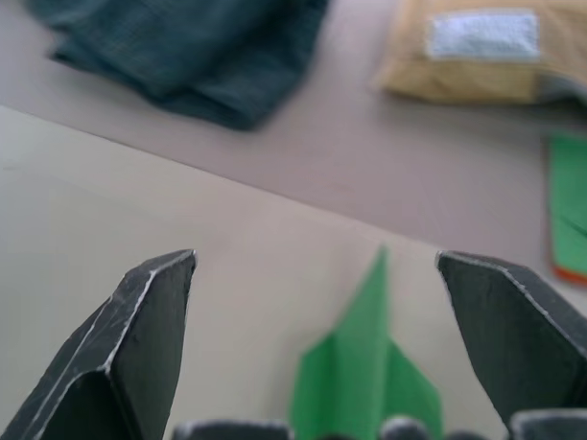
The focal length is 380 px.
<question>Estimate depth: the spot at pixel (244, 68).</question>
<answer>Around 36.2 centimetres</answer>
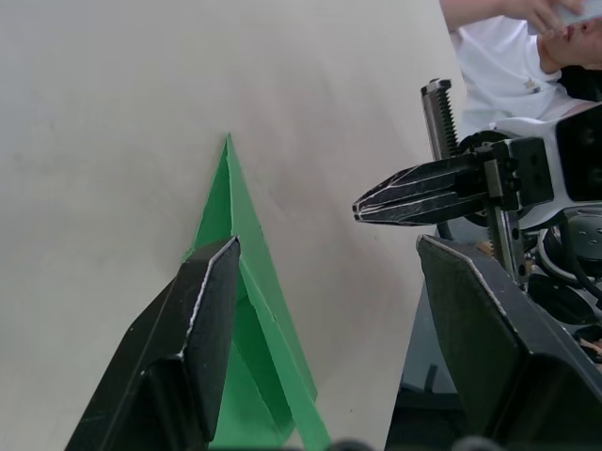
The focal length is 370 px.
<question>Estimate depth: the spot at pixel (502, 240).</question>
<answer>Around 18.0 centimetres</answer>
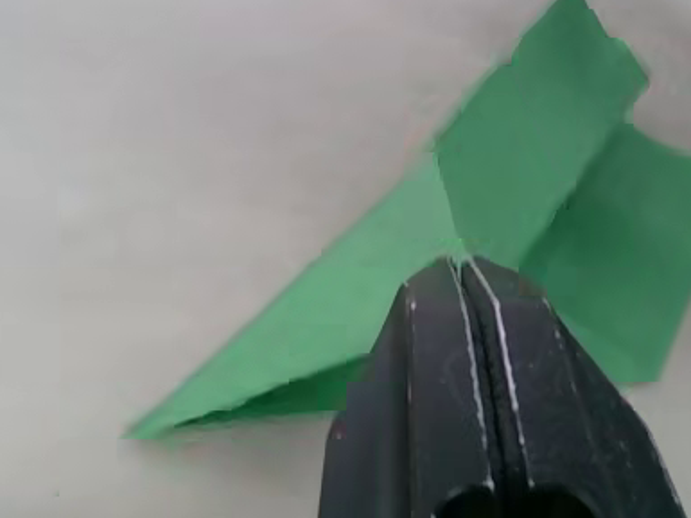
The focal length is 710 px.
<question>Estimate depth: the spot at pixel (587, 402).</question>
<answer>Around 6.4 centimetres</answer>
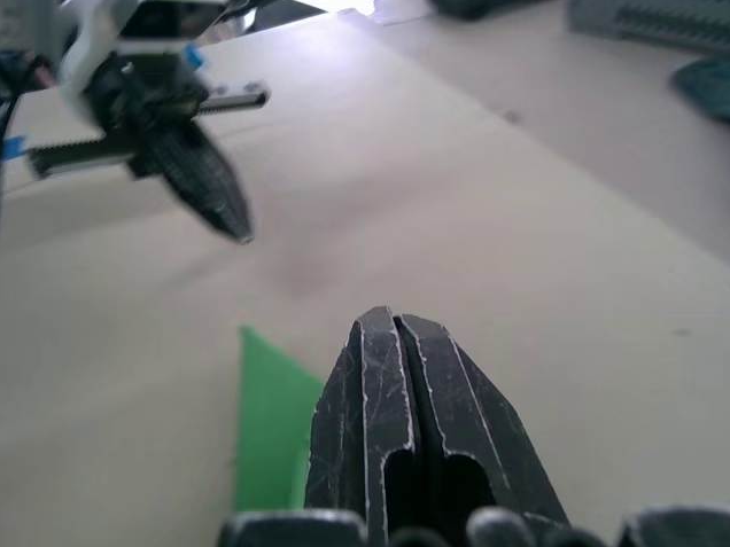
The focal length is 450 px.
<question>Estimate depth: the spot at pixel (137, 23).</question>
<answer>Around 20.0 centimetres</answer>
